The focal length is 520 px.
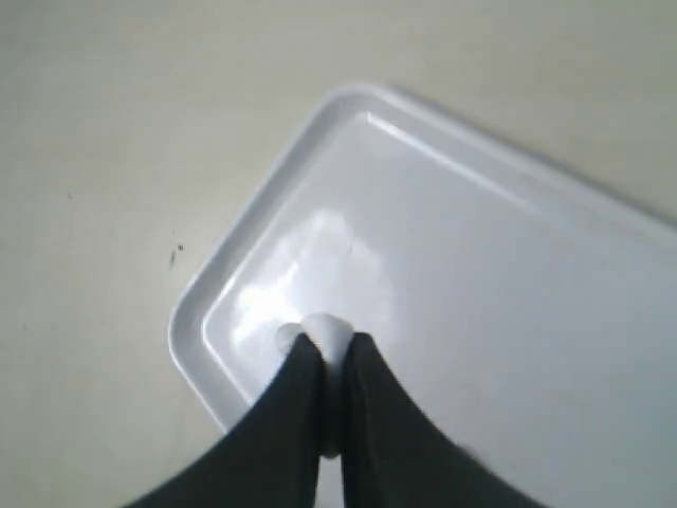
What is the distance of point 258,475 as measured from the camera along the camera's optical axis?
0.213 ft

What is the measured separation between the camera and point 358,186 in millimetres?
267

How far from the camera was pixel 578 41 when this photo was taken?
235 mm

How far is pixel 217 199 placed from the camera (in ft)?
1.058

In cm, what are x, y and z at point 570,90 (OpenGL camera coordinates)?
(10.2, 6.2, -23.0)

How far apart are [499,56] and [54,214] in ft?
1.135

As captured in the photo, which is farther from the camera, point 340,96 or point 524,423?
point 340,96

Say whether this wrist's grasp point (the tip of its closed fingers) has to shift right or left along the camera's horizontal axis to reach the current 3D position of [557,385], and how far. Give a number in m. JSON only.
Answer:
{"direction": "right", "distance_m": 0.083}

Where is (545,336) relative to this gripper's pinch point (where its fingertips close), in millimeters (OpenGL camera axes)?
(81, -8, -82)

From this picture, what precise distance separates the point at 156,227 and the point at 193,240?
3.8 centimetres

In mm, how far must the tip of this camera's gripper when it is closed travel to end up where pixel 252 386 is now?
161

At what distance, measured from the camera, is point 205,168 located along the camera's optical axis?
13.20 inches

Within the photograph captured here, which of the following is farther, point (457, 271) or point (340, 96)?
point (340, 96)

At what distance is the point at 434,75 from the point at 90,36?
34.1cm

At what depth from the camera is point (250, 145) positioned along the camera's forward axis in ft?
1.053

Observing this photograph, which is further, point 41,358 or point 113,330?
point 41,358

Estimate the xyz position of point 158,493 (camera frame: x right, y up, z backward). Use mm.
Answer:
(-20, -30, -60)

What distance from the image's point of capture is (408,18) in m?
0.287

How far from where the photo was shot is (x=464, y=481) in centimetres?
6.5

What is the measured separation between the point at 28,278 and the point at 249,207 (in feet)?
0.738

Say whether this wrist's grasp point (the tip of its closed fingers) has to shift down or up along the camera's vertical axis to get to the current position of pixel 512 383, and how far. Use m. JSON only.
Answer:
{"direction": "down", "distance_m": 0.027}

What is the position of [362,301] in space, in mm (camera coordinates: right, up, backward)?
(12, -33, -247)

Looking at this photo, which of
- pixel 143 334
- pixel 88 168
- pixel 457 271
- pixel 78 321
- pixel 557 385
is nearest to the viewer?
pixel 557 385

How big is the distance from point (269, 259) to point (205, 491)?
0.225 metres

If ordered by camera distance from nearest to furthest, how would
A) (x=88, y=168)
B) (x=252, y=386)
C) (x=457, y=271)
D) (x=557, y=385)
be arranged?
1. (x=557, y=385)
2. (x=457, y=271)
3. (x=252, y=386)
4. (x=88, y=168)

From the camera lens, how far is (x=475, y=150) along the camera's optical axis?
0.235 meters

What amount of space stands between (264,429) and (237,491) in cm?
1.7
